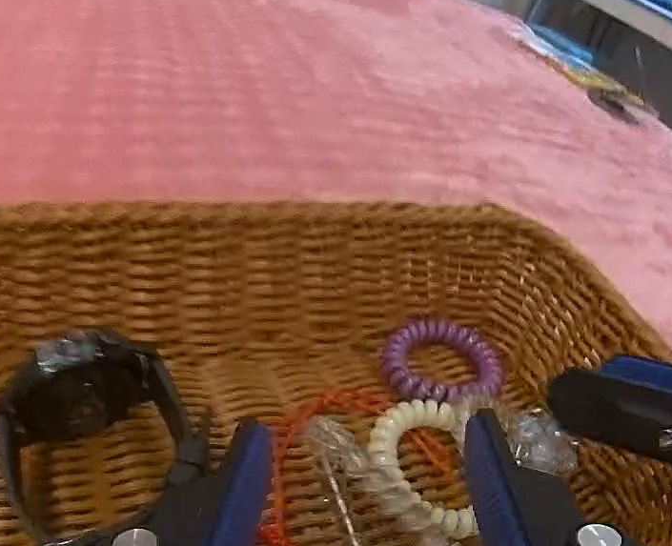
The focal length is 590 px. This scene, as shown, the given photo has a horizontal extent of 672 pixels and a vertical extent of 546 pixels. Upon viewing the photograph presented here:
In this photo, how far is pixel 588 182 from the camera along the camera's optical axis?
1.660ft

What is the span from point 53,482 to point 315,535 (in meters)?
0.086

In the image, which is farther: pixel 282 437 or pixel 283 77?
pixel 283 77

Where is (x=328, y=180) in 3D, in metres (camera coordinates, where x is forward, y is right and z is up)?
(0.374, -0.005, 0.059)

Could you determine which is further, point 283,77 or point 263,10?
point 263,10

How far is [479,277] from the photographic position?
275 mm

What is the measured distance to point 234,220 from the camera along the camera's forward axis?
0.220 metres

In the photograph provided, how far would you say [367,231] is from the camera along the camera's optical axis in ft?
0.803

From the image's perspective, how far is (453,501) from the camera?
19.2 centimetres

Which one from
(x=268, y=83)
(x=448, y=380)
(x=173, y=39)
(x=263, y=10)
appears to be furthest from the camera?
(x=263, y=10)

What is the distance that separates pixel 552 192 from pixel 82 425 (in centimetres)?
40.3

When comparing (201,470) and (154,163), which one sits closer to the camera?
(201,470)

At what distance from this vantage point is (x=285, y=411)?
0.700 feet

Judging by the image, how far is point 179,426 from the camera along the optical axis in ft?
0.525

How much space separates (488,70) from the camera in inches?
29.54

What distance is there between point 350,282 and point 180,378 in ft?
0.267

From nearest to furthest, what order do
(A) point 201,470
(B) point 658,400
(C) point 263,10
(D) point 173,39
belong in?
1. (B) point 658,400
2. (A) point 201,470
3. (D) point 173,39
4. (C) point 263,10

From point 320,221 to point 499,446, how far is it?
14.6 centimetres

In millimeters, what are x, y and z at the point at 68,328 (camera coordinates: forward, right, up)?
(204, -101, -20)

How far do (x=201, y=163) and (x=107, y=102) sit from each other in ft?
0.357

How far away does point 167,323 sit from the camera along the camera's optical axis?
0.720ft

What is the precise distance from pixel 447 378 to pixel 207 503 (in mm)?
167

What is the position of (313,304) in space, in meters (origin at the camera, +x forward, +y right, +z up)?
(0.243, -0.009, -0.013)
